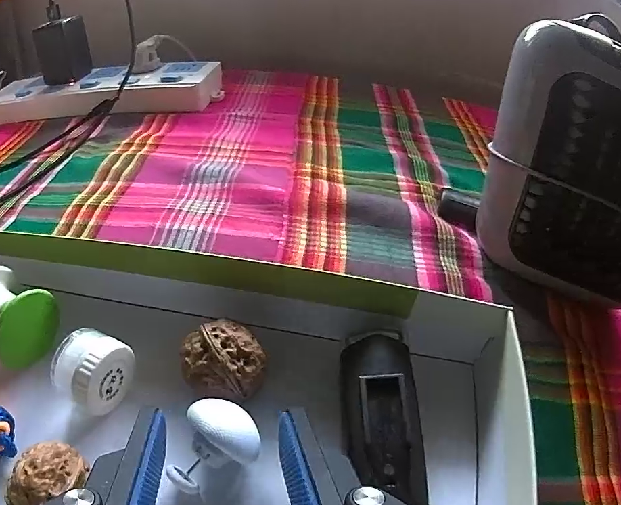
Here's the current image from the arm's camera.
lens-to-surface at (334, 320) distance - 15 centimeters.
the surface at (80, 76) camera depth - 34 centimeters.
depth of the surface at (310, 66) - 48 centimeters.
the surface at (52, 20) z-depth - 31 centimeters.
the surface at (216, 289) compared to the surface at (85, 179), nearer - The surface at (216, 289).
